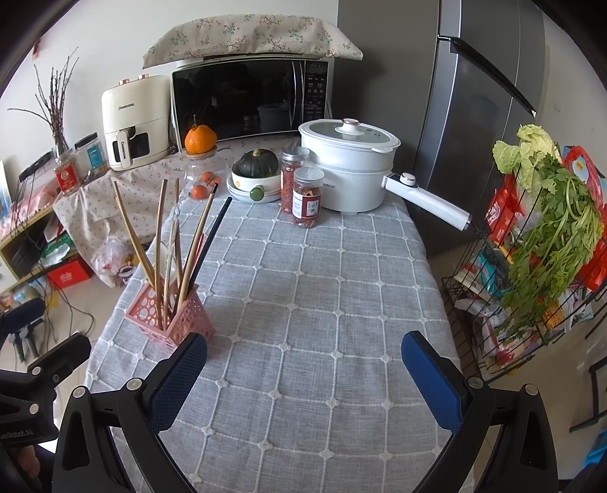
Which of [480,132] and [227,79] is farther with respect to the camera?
[480,132]

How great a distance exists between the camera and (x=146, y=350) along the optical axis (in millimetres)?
280

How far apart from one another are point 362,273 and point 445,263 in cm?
66.1

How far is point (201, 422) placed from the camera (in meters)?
0.223

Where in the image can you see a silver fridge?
[486, 95]

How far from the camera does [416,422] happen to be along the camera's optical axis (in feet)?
0.741

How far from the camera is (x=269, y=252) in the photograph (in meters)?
0.435

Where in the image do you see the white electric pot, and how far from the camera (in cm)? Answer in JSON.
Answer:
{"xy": [349, 167], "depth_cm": 43.1}

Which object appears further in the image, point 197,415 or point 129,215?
point 129,215

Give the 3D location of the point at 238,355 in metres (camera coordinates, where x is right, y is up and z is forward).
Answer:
(-0.092, -0.122, 0.295)

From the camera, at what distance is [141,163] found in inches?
21.19

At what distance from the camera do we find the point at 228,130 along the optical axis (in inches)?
22.12

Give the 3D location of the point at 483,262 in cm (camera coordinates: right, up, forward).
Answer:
(37.6, 0.9, 38.8)

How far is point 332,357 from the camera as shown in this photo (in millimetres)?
301

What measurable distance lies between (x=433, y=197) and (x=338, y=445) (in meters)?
0.468

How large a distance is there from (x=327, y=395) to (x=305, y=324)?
11.1cm

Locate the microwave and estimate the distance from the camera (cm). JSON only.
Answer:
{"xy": [250, 99], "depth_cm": 51.4}

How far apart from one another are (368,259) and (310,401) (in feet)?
0.916

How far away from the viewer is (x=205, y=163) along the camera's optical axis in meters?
0.507

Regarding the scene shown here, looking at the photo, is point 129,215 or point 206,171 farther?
point 129,215
